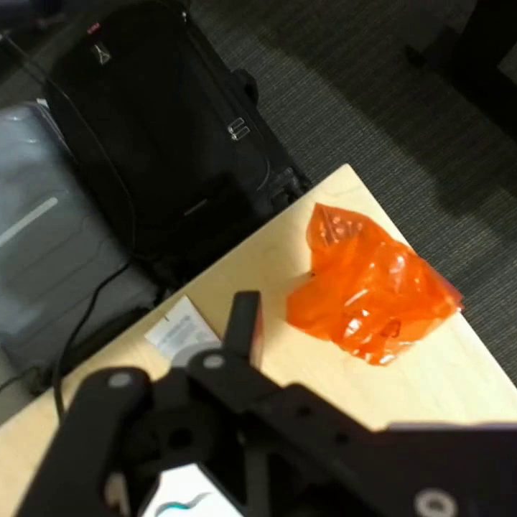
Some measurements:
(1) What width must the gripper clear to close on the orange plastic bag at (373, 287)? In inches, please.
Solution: 4.6 inches.
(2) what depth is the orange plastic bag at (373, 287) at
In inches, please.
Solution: 16.4 inches.
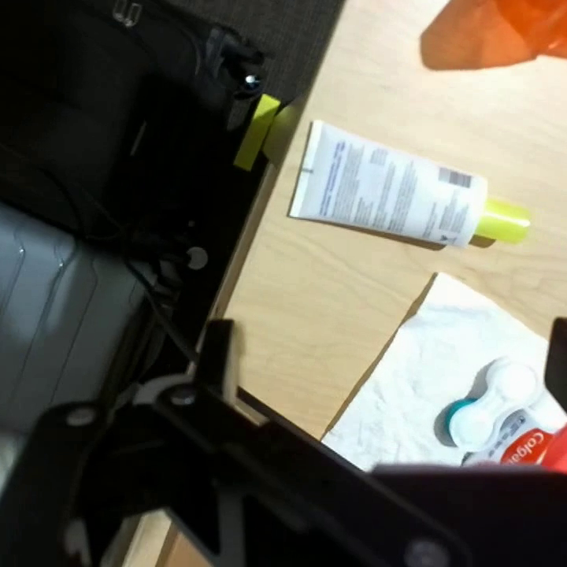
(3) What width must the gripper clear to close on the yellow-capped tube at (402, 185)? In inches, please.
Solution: 1.7 inches.
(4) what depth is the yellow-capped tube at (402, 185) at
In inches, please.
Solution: 12.0 inches.
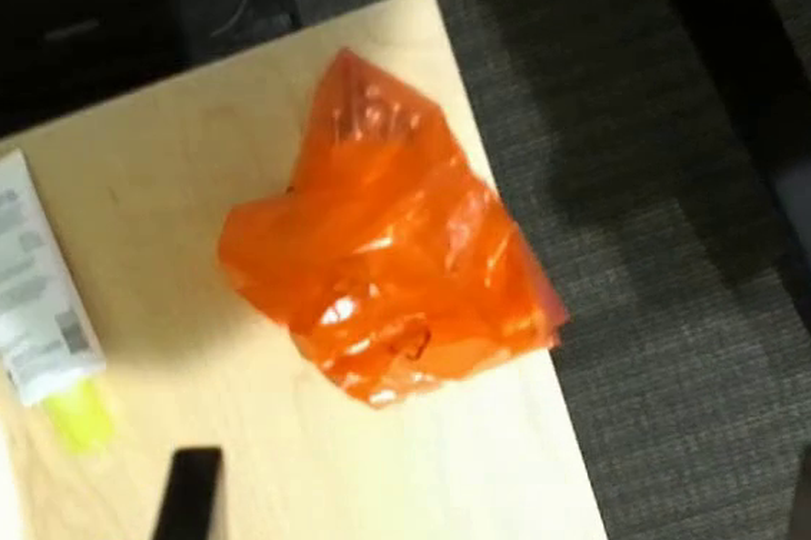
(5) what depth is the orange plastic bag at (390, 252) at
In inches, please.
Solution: 16.0 inches.
